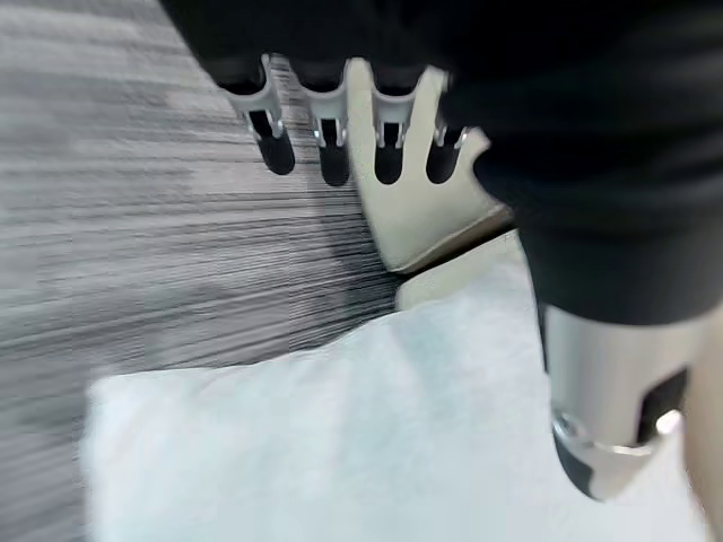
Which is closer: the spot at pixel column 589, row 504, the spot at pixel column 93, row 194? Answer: spot at pixel column 589, row 504
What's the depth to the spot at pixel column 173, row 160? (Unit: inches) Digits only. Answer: 20.6
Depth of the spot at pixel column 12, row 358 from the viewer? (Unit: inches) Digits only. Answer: 14.5
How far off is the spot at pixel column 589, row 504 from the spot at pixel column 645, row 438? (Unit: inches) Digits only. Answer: 6.7
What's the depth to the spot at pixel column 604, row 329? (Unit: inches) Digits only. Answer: 2.5
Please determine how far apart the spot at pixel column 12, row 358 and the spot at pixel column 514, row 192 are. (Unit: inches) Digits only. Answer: 20.0
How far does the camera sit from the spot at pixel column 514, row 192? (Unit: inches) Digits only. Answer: 2.4
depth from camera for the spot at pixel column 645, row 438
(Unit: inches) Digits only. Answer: 2.8
